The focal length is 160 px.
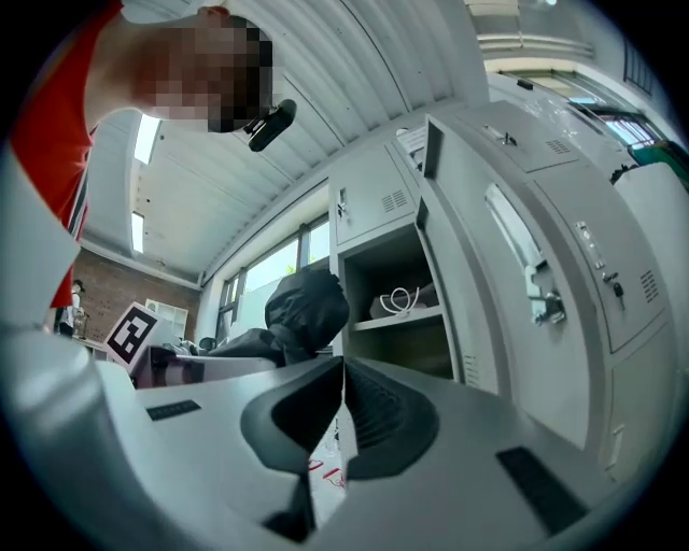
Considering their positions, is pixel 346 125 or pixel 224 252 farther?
pixel 224 252

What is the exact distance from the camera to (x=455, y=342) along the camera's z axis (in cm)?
25.5

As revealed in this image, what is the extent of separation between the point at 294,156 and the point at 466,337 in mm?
2042

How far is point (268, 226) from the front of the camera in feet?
6.654

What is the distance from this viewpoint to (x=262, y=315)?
6.691ft

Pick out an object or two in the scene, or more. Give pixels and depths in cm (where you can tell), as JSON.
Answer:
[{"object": "umbrella", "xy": [306, 313], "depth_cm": 18.5}, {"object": "coiled white cable", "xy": [405, 299]}]

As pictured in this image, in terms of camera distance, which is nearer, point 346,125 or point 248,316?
point 346,125

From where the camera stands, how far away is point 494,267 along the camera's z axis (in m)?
0.141

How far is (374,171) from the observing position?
0.536 meters

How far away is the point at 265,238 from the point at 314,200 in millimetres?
996

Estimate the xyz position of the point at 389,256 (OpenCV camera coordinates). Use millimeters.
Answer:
(146, -62, 531)

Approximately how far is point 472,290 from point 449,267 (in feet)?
0.308

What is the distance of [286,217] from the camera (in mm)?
1897

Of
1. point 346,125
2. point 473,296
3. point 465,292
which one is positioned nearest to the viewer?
point 473,296

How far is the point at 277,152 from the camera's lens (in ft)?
4.674

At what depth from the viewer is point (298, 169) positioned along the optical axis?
5.407 feet

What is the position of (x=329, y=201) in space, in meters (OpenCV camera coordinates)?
(-0.063, -0.294, 0.616)

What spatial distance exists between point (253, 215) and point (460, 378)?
8.946 feet
